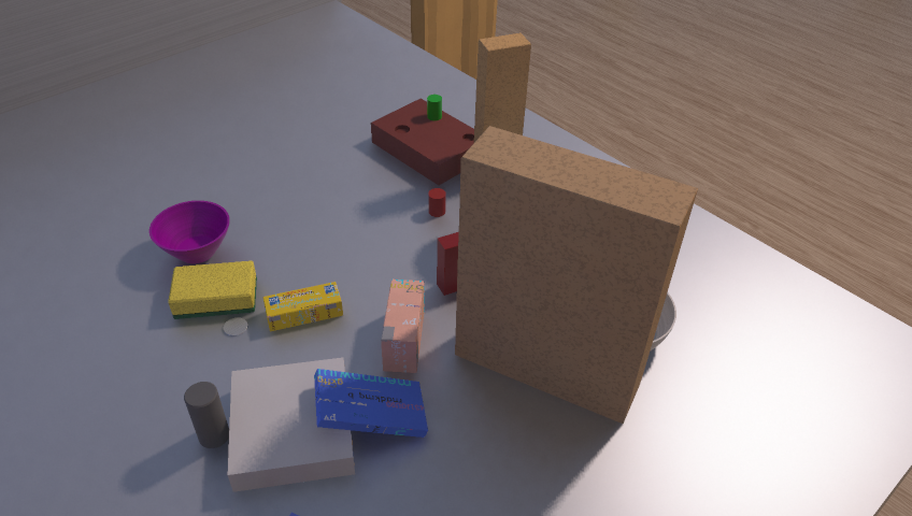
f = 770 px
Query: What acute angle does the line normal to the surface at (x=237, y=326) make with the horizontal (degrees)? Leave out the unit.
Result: 90
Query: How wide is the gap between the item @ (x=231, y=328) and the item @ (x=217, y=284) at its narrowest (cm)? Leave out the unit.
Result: 0.7
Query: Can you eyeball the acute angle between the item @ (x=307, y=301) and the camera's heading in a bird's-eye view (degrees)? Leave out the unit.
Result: 71
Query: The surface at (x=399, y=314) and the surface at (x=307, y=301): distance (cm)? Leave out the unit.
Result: 11.4
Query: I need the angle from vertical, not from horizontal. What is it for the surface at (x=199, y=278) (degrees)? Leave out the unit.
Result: 90
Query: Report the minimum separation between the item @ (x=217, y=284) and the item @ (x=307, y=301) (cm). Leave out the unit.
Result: 1.2
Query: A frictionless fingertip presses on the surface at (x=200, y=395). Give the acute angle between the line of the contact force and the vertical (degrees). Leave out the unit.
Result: 0
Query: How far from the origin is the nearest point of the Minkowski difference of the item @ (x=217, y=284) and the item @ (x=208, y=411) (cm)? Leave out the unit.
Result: 14.2
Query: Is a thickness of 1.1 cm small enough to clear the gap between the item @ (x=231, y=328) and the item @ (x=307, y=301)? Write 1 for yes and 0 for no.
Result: 1
